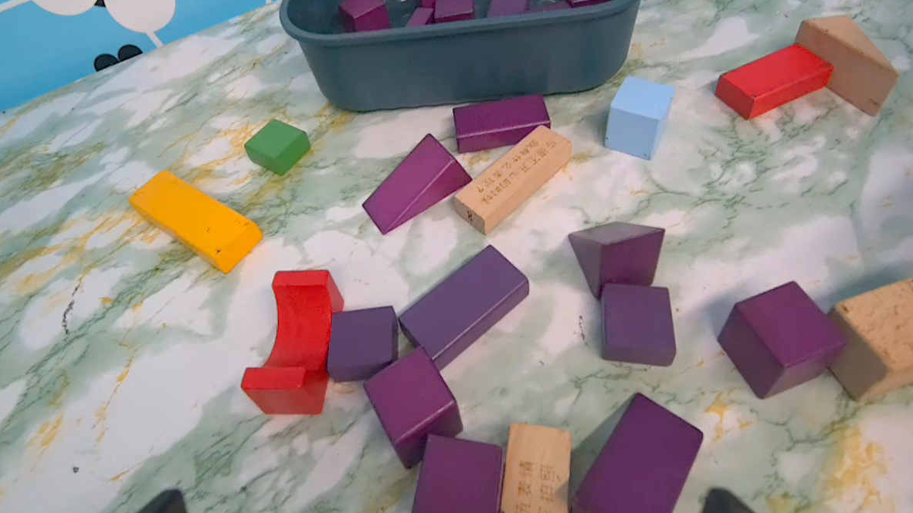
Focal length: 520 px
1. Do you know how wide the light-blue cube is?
approx. 3.0 cm
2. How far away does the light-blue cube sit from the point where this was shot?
approx. 30.0 cm
